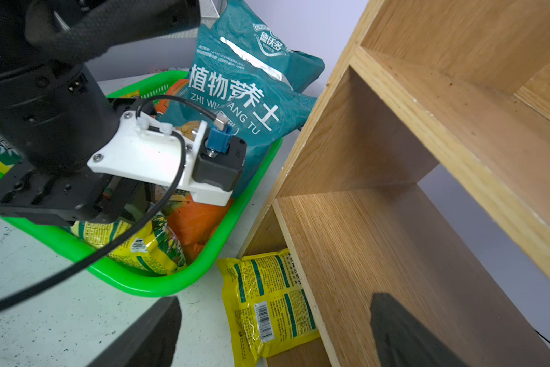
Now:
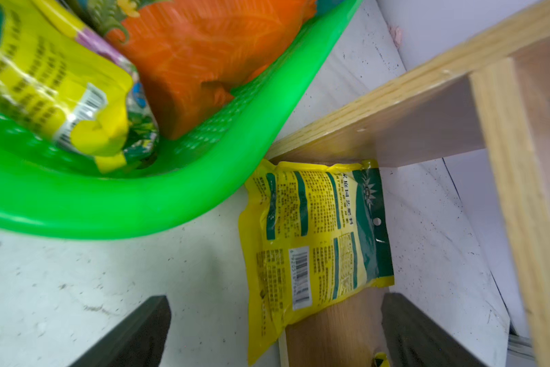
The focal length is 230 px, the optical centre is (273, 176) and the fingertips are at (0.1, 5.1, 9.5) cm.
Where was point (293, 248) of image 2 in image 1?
[256, 304]
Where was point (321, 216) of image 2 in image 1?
[271, 281]
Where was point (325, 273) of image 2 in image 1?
[281, 317]
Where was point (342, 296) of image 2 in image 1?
[304, 335]
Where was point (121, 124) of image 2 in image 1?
[164, 257]
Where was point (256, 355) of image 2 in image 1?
out of view
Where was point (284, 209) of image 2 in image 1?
[247, 282]
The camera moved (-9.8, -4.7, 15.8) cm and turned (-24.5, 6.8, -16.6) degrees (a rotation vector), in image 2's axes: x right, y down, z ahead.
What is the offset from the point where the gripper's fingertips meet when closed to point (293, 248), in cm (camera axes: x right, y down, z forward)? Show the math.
In image 1: (256, 304)
Lens distortion: small
With the camera's turn undone = (256, 304) rotated by (24.5, -6.8, 16.6) degrees = (213, 184)
Shift in x = 213 - 293 = -80 px
Pixels from centre = 213 - 273 = -60 px
Depth = (focal length * move right - pixels from centre * move ahead) / shift = (230 * (-9.8) - (-60) * 15.8) / (-80) = (-2254 - (-948)) / (-80) = -1306 / (-80) = 16.3 cm
Right of the camera ≈ 1.4 cm
Down from the camera ≈ 4.8 cm
Offset = (right, down, depth) - fingertips = (1.4, 4.8, 16.3) - (0.1, 5.1, 9.5) = (1.3, -0.3, 6.8) cm
Between the fingers? no
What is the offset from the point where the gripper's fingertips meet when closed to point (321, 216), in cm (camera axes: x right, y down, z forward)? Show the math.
In image 1: (271, 281)
Lens distortion: small
With the camera's turn undone = (271, 281) rotated by (24.5, -6.8, 16.6) degrees = (231, 170)
Shift in x = 231 - 321 = -90 px
Pixels from centre = 231 - 273 = -42 px
Depth = (focal length * move right - pixels from centre * move ahead) / shift = (230 * (-9.8) - (-42) * 15.8) / (-90) = (-2254 - (-663.6)) / (-90) = -1590.4 / (-90) = 17.7 cm
Right of the camera ≈ 3.6 cm
Down from the camera ≈ 2.9 cm
Offset = (right, down, depth) - fingertips = (3.6, 2.9, 17.7) - (0.1, 5.1, 9.5) = (3.5, -2.2, 8.2) cm
Between the fingers? no
